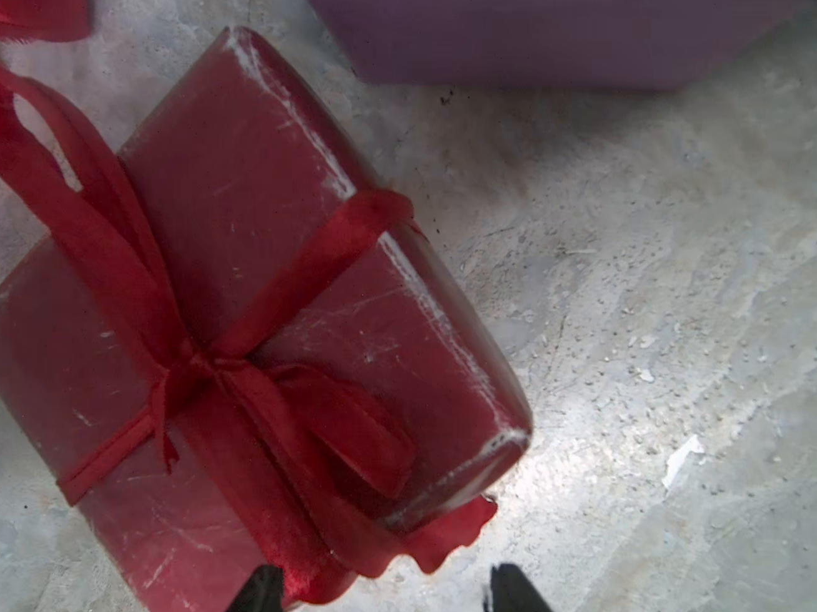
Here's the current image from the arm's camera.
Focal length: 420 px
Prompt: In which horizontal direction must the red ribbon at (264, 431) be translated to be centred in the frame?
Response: right

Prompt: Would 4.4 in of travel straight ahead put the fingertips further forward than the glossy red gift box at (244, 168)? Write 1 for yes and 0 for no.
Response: 1

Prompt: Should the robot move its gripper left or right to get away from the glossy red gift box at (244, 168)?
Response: right

